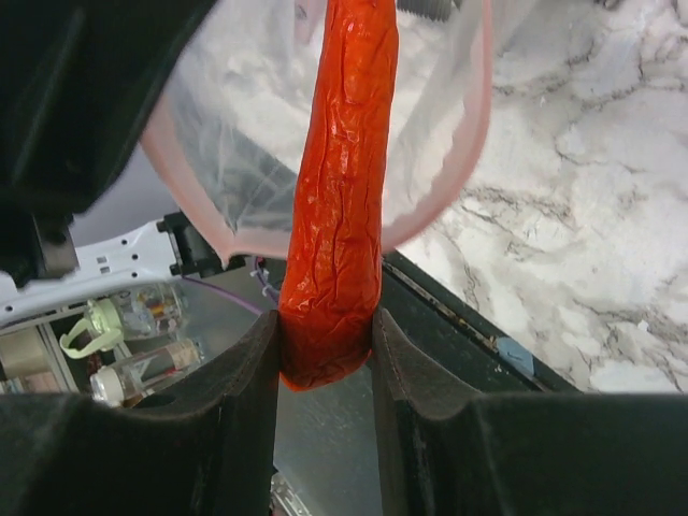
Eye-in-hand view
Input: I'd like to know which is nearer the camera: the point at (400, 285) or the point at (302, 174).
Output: The point at (302, 174)
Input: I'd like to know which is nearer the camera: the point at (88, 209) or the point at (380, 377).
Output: The point at (380, 377)
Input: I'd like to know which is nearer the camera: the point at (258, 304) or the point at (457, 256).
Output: The point at (457, 256)
